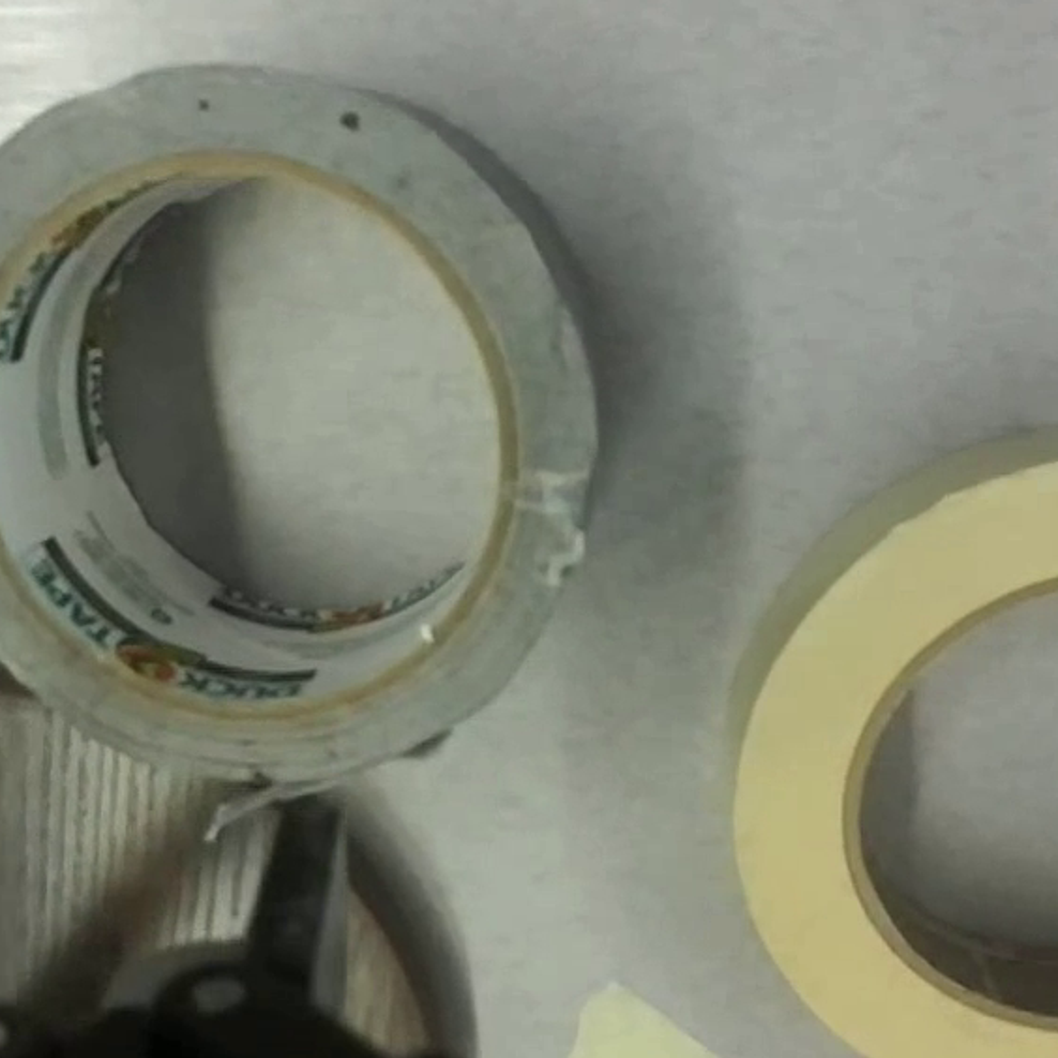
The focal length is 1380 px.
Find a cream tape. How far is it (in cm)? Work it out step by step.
Pixel: (233, 687)
Endpoints: (195, 769), (289, 76)
Apparent span = √((289 - 195)² + (769 - 76)²) = 699 px
Physical span ≈ 9.8 cm
Depth = focal length · physical span / apparent span = 1380 · 9.8 / 699 = 19.3 cm
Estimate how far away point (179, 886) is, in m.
0.26
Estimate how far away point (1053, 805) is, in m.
0.24
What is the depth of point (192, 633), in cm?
22.8
